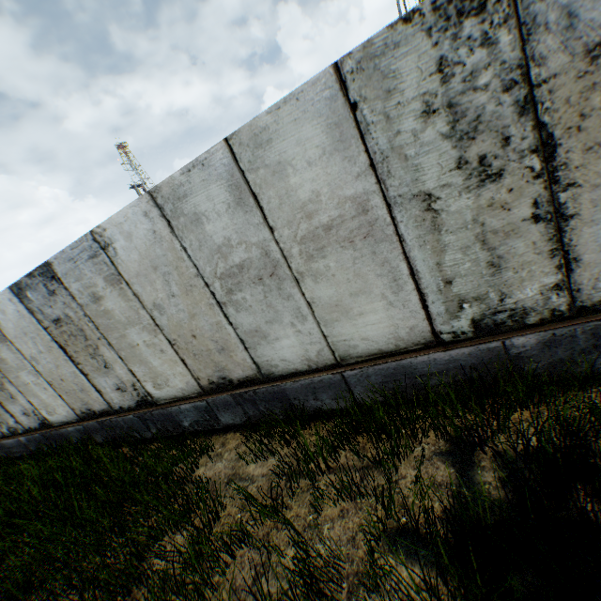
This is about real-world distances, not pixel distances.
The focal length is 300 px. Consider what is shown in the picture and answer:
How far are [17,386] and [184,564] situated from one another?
20.5 ft

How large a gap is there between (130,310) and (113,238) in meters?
1.10

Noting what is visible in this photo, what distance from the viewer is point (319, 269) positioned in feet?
11.1

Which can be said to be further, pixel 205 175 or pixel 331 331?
pixel 331 331

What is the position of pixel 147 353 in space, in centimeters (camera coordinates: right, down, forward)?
(-248, 86, 489)

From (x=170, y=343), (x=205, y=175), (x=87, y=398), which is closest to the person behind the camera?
(x=205, y=175)

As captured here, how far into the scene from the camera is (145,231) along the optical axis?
3.82m

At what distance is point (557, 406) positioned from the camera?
9.16ft

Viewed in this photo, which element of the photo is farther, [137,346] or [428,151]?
[137,346]

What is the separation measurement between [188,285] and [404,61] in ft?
10.9

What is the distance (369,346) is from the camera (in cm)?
366

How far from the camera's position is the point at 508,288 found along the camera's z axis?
2930 millimetres

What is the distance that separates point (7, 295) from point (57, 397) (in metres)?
2.42

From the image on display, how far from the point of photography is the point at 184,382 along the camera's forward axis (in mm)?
4961

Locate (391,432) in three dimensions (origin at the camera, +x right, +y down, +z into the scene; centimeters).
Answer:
(107, 155, 354)

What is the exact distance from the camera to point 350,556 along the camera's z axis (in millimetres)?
2732

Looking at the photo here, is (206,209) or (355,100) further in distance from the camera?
(206,209)

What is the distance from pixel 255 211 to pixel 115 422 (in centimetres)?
547

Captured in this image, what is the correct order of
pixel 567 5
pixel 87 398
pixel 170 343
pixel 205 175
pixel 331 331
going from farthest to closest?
1. pixel 87 398
2. pixel 170 343
3. pixel 331 331
4. pixel 205 175
5. pixel 567 5

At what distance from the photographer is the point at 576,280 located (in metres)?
2.74

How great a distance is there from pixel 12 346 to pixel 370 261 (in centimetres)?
712

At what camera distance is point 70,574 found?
3703mm

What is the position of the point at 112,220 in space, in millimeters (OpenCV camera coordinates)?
(-2436, -1039, 3889)
